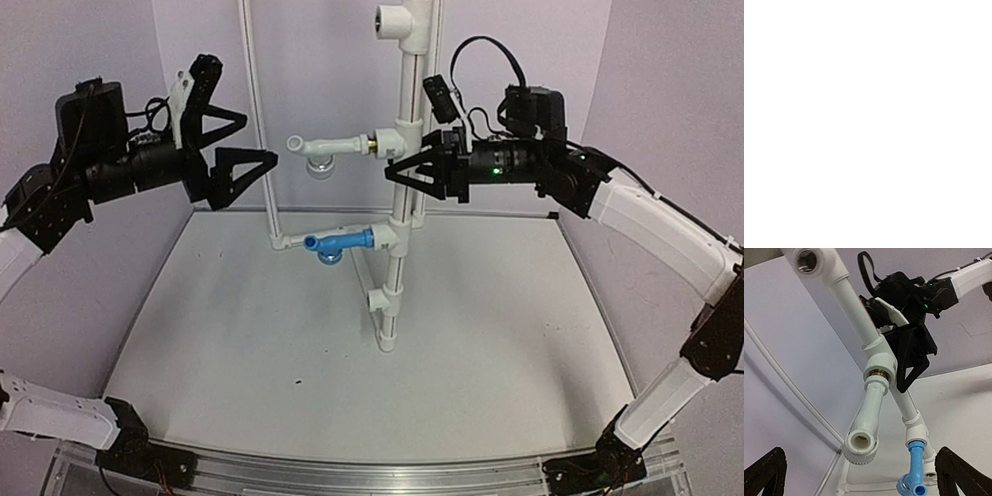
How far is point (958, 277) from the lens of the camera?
302mm

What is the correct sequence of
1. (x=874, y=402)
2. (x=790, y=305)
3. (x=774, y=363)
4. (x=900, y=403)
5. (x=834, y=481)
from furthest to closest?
1. (x=790, y=305)
2. (x=834, y=481)
3. (x=774, y=363)
4. (x=900, y=403)
5. (x=874, y=402)

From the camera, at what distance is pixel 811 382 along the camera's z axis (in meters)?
0.760

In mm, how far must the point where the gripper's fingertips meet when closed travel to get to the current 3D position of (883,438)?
655

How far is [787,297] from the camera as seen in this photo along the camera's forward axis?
714 millimetres

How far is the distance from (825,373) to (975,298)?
75.1cm

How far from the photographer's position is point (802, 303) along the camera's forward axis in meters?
0.785

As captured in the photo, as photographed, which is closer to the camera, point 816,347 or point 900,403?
point 900,403

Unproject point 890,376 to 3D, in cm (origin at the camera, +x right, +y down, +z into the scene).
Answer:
(2.7, 0.5, 20.4)

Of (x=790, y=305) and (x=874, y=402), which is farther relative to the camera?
(x=790, y=305)

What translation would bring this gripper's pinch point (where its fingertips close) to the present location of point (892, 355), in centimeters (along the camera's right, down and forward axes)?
(3.4, -7.1, 12.9)

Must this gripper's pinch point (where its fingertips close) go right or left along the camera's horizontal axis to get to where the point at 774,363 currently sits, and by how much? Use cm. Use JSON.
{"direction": "left", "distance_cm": 28.9}

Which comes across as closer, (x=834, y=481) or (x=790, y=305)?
(x=834, y=481)

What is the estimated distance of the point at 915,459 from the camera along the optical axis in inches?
9.68

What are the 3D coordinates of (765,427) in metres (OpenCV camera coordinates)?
(-0.378, 0.206, 0.554)

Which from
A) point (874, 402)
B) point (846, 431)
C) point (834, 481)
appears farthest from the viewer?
point (846, 431)

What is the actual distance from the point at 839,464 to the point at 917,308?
694 millimetres

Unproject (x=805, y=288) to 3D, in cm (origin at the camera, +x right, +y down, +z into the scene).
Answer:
(-32.7, -43.7, 81.0)

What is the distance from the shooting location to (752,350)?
0.559 metres

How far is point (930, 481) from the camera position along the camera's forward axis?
43.9 cm

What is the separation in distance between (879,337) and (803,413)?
59.9 centimetres

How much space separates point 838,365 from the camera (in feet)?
3.006

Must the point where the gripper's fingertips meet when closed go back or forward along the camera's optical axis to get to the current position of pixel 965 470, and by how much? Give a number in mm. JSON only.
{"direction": "back", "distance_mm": 29}

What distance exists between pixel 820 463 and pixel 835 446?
121mm

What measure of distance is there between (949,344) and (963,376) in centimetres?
16.0

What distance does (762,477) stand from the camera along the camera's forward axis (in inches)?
2.54

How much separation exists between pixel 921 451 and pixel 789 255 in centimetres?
98.3
